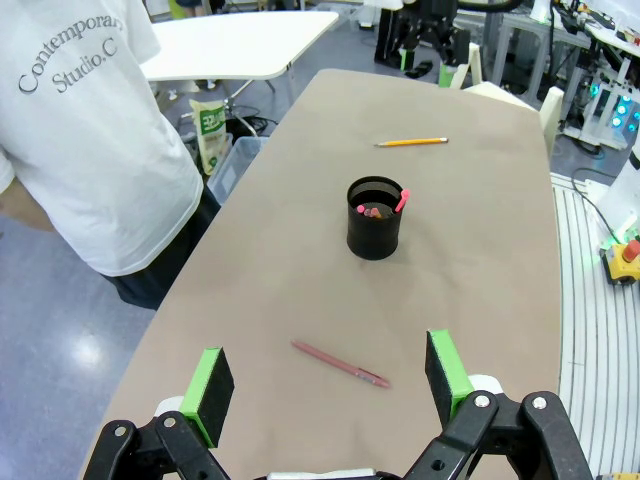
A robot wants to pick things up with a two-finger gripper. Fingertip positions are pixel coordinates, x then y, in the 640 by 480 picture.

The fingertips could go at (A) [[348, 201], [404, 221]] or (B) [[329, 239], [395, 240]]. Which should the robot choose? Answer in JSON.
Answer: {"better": "A", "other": "slips"}

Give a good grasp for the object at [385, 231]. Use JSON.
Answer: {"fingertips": [[344, 213], [409, 216]]}

